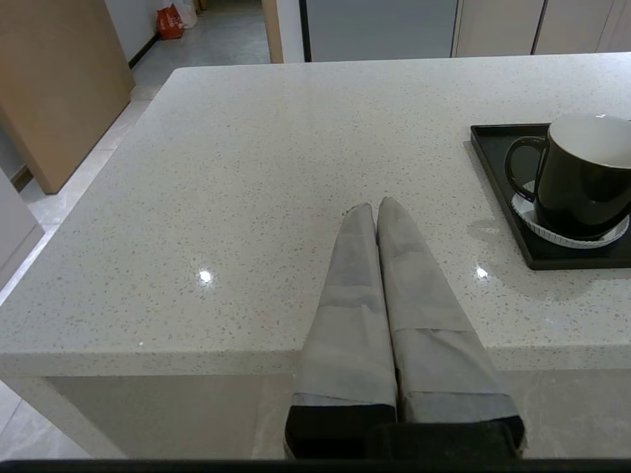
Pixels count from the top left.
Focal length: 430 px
Input: How far is the spot at pixel column 462, row 236 located from the spot at pixel column 505, row 142?
A) 0.094 metres
B) 0.196 metres
C) 0.045 metres
Output: B) 0.196 metres
Input: is the spot at pixel column 482, row 98 behind the spot at pixel column 600, row 425 depth-wise
A) No
B) Yes
Output: A) No
Input: Looking at this photo, what's the depth of the spot at pixel column 275, row 101?
A) 0.998 metres
B) 0.680 metres
Output: B) 0.680 metres
Input: How far off is the spot at pixel column 371, row 79 from whoever took this picture?
A) 0.479 metres
B) 0.721 metres
Output: B) 0.721 metres
Input: What's the distance to the spot at pixel column 239, row 20 from the camera position?
A) 4.113 metres
B) 8.190 metres
C) 2.066 metres
D) 16.307 metres
Output: A) 4.113 metres
